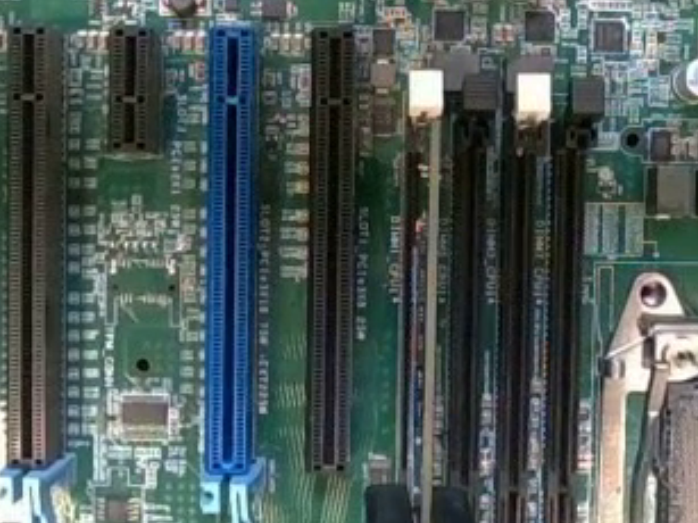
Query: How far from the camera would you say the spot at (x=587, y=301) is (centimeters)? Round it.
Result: Around 19 centimetres.
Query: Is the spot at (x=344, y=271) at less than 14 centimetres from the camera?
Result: No.
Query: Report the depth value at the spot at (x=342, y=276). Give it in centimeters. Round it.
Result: Around 18 centimetres.
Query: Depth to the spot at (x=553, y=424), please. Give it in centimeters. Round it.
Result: Around 19 centimetres.
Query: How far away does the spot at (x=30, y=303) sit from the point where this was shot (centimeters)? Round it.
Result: Around 18 centimetres.
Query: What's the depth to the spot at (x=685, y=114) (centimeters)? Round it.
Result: Around 19 centimetres.
